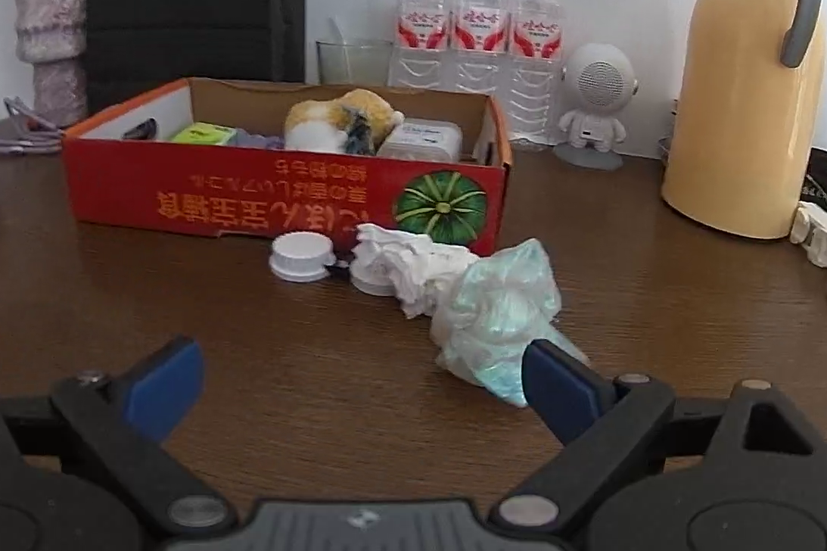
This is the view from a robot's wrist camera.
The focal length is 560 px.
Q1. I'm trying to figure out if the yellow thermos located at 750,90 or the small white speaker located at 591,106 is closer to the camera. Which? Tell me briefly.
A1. The yellow thermos is in front.

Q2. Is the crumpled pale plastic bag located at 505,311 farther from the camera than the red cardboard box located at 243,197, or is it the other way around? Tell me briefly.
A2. The farther one is the red cardboard box.

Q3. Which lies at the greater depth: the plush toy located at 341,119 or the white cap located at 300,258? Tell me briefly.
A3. The plush toy is deeper.

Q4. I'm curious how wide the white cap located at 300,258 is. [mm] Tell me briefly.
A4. 41 millimetres wide.

